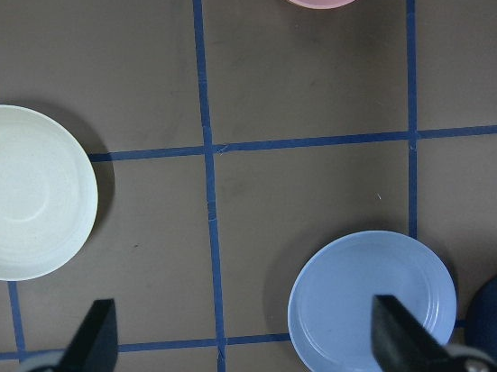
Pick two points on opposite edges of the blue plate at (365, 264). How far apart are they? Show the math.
Physical size ~ 19.7 cm
Opposite edges: (290, 333), (446, 268)
Size in the image = sqrt((446 - 290)**2 + (333 - 268)**2) = 169 px
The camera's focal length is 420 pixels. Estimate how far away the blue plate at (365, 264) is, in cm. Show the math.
Depth = focal length * physical size / size in the image = 420 * 19.7 / 169 = 49.0 cm
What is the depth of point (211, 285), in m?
0.508
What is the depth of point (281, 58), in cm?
47.6
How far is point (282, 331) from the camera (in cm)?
51.7
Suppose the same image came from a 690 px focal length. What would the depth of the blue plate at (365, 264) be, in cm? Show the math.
Depth = focal length * physical size / size in the image = 690 * 19.7 / 169 = 80.4 cm
